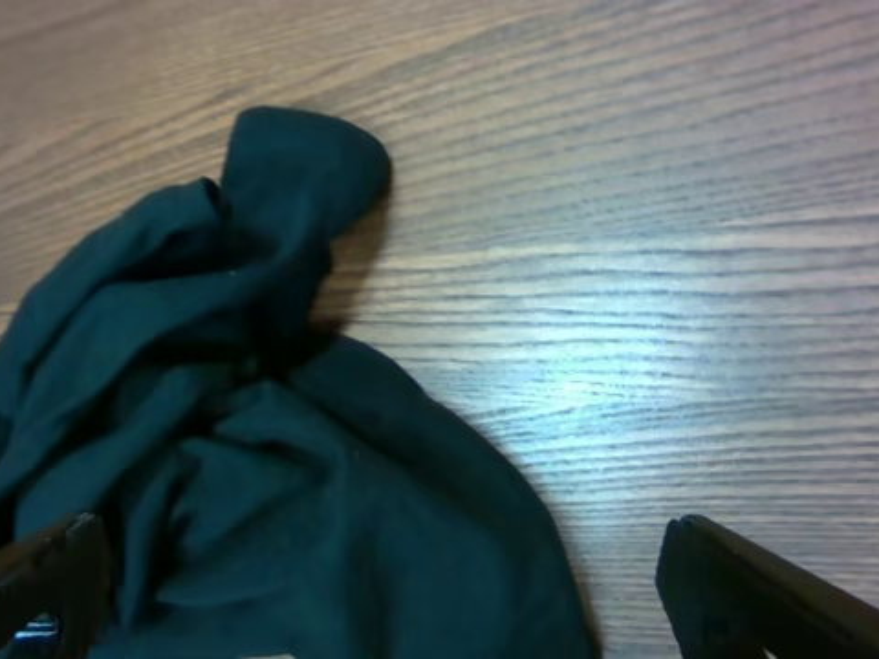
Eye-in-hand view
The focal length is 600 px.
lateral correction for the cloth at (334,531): left
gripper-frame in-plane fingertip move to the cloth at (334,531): left by 2.0 cm, then down by 10.4 cm
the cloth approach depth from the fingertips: 11.2 cm
